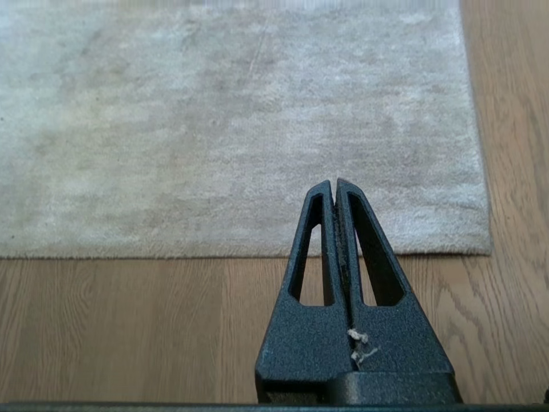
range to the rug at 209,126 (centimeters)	81.4
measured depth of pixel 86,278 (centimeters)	75.5
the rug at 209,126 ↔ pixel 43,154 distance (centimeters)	38.0
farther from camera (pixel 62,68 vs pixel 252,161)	pixel 62,68
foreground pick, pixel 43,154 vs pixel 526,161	pixel 526,161
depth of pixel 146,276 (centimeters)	73.7
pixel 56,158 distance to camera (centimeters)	85.0
